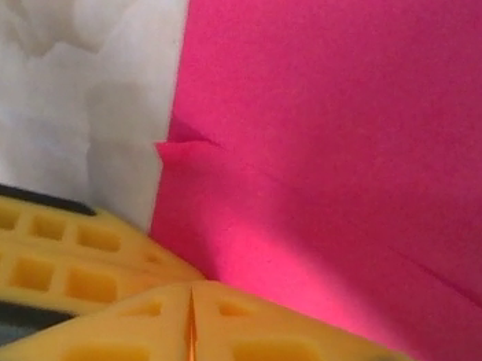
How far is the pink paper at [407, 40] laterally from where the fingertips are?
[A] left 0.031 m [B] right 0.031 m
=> B
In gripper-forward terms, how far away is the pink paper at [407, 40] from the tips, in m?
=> 0.007 m.
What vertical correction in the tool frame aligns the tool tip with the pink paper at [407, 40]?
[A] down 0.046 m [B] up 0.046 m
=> B
